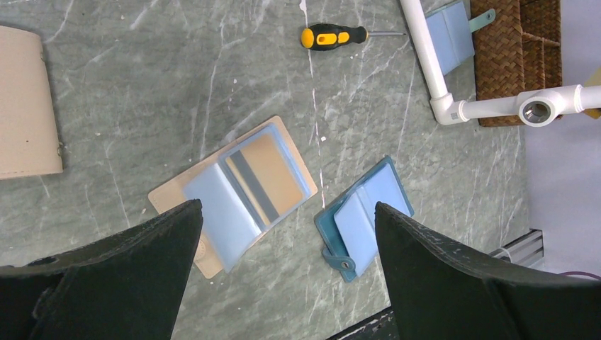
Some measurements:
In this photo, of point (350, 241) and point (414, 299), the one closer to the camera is point (414, 299).
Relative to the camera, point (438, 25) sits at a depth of 50 cm.
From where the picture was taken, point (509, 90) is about 53 cm away.
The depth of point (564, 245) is 72 cm.
